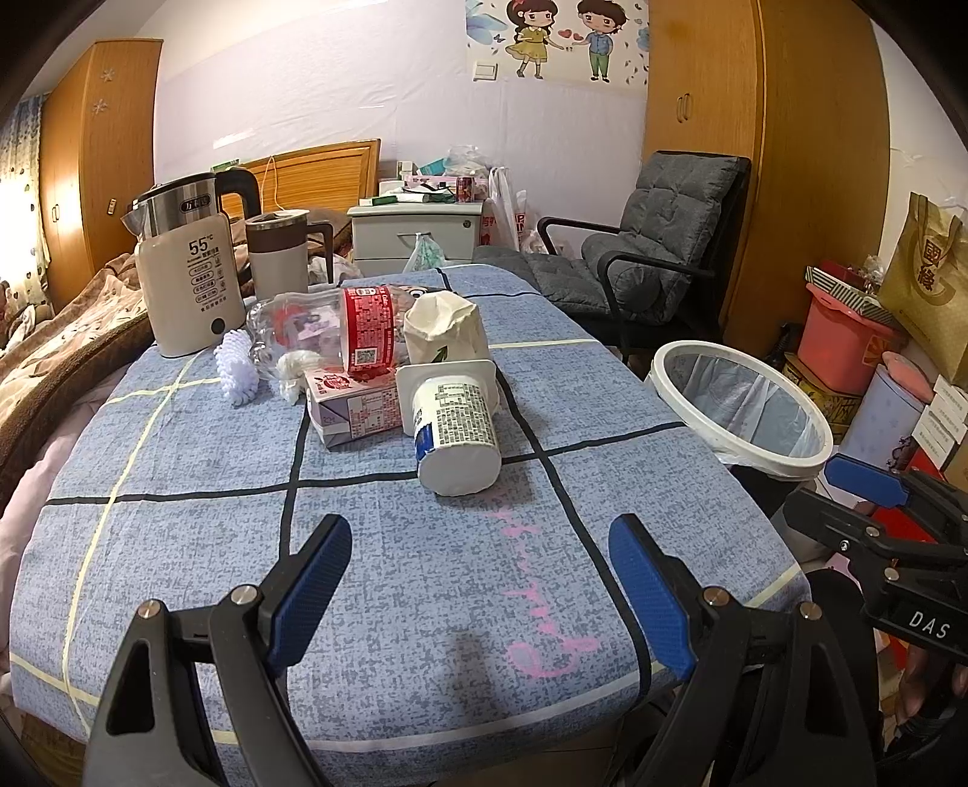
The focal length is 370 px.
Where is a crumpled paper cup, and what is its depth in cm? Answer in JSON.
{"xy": [445, 327], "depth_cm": 22.2}
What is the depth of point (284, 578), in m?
0.074
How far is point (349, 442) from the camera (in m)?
0.248
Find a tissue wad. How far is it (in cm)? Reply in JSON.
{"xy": [297, 373], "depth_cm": 27.0}
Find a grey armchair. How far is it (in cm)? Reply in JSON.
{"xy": [654, 243], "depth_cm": 74.7}
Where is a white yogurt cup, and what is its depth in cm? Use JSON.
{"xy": [455, 431], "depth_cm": 19.3}
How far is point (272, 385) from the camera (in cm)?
30.1
